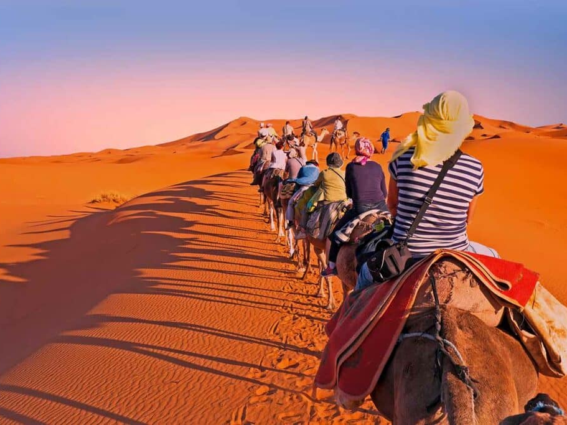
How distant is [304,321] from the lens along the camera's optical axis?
783 centimetres

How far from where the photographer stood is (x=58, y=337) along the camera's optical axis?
8.30 metres

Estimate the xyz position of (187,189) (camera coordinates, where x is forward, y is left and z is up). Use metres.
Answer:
(24.50, 5.52, 1.33)

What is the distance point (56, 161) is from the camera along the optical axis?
7916 cm

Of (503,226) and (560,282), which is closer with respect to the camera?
(560,282)

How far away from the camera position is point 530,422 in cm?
161

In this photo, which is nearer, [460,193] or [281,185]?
[460,193]

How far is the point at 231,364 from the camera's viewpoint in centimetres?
649

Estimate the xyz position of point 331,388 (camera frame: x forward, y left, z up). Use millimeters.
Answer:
(3171, -356, -1309)

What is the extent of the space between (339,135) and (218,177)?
8.92 m

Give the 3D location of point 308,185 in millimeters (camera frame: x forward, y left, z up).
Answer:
(9739, -568, 625)

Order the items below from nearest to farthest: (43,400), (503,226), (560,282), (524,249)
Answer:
(43,400) → (560,282) → (524,249) → (503,226)

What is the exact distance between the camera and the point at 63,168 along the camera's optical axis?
152 feet

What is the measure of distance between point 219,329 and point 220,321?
353 mm

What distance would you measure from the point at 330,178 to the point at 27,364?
6.16 m

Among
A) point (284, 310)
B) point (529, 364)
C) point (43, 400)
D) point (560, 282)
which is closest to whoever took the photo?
point (529, 364)

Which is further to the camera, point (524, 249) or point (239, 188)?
point (239, 188)

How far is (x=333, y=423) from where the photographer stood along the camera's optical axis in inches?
199

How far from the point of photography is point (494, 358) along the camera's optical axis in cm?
237

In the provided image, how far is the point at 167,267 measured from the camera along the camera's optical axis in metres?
11.8

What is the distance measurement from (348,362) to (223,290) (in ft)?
22.9

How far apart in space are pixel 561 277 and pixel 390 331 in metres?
9.80

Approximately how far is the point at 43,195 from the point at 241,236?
2796 cm
